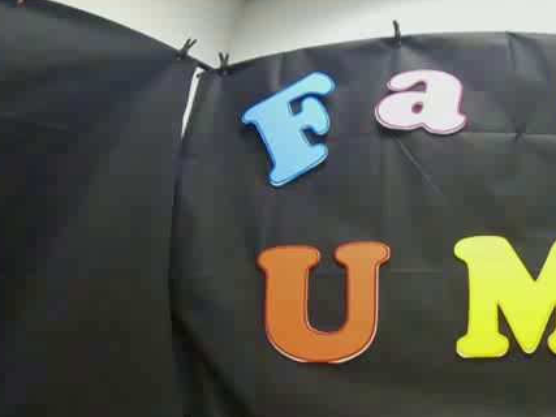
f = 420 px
<question>Distance from camera to the surface at (248, 140) minus distance to the surface at (541, 145): what is it? Give it in millimetres.</question>
<answer>294 mm</answer>
<question>Distance from camera to the surface at (103, 293) minus distance to the surface at (500, 330): what is it? Give it in millimetres.</question>
<answer>171 mm</answer>
<question>Distance from camera to the surface at (126, 237) minus distance to the surface at (521, 250): what is it? Give it in millimetres.</question>
<answer>198 mm</answer>
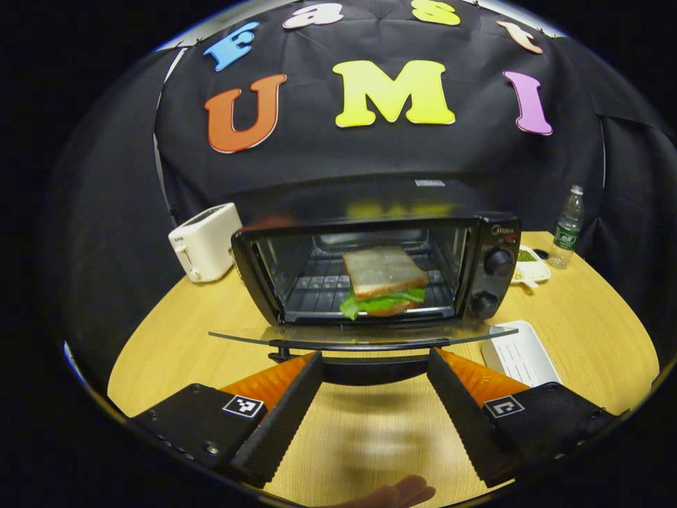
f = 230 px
<question>Distance from camera to the surface at (558, 252) minus distance to the white rectangular bin @ (522, 355): what is it? Give it in millimetres.</question>
<answer>106 mm</answer>
<question>Distance from camera to the white toaster @ (204, 241) minus distance to the small divided dish @ (529, 268): what is it? Give it in millimetres.</question>
<answer>118 mm</answer>
<question>Distance from camera to the surface at (528, 220) minus distance to the surface at (556, 358): what is it? Give it in millimetres.</question>
<answer>344 mm</answer>
